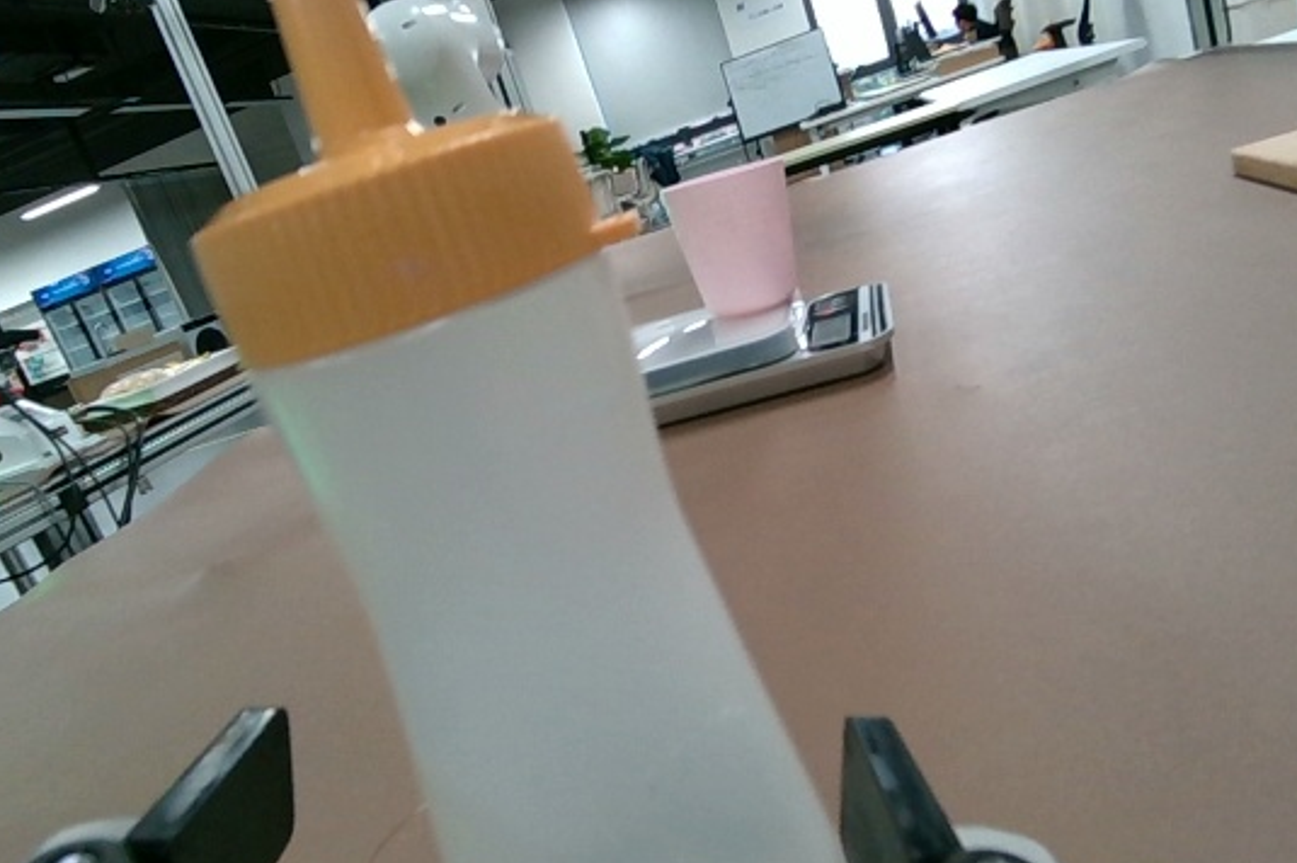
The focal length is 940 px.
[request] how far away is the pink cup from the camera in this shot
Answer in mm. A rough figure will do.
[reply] 537mm
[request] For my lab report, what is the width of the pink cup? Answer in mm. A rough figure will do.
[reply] 64mm
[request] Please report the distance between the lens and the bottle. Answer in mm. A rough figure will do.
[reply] 105mm
